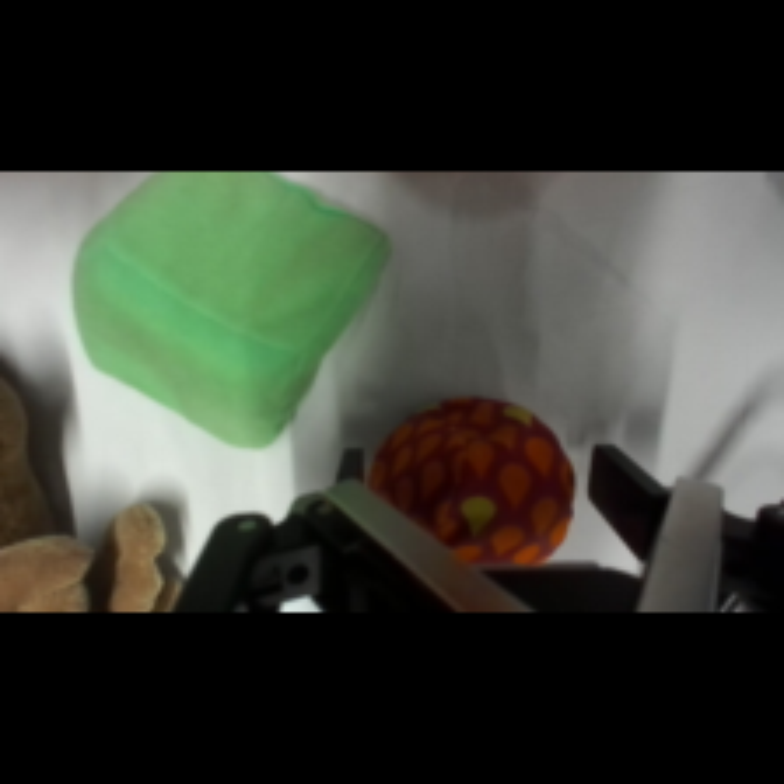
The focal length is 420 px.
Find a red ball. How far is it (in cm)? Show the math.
Location: (474, 484)
Endpoints: (411, 418), (562, 538)
Size in pixels = √((562 − 411)² + (538 − 418)²) = 193 px
True size ≈ 6.6 cm
Depth = focal length × true size / size in pixels = 420 × 6.6 / 193 = 14.4 cm
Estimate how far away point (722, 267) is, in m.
0.166
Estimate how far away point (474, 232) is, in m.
0.164
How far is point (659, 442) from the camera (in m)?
0.183
